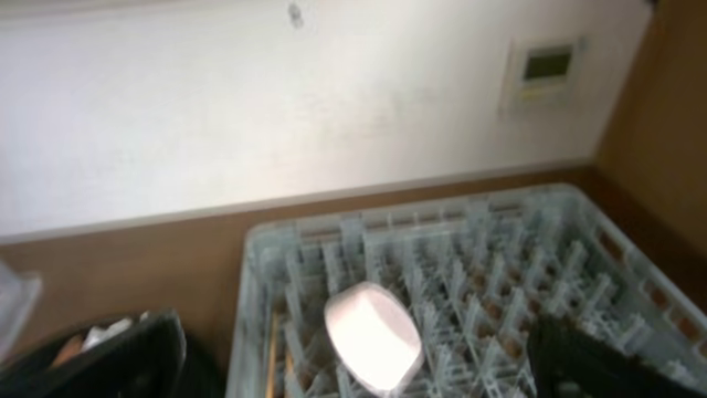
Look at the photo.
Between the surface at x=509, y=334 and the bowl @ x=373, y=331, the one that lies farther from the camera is the surface at x=509, y=334.
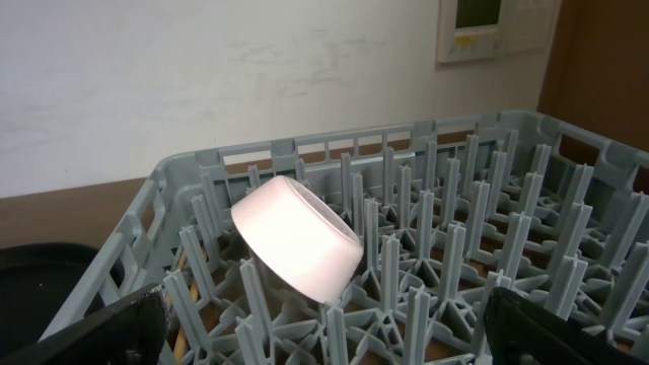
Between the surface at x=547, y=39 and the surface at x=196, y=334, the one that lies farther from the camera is the surface at x=547, y=39.
